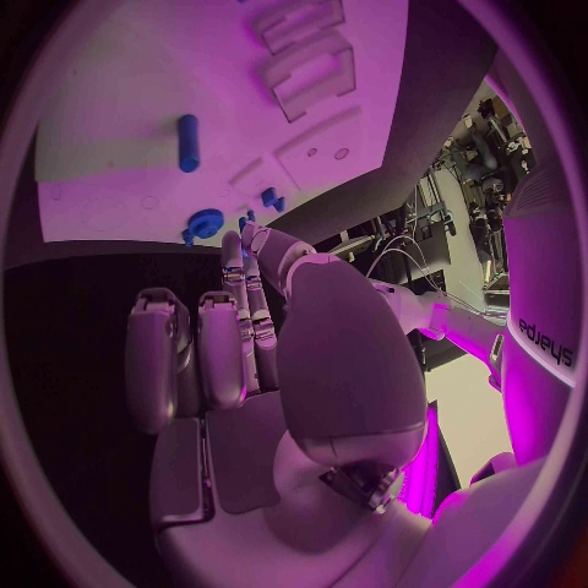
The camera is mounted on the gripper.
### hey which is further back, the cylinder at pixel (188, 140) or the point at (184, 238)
point at (184, 238)

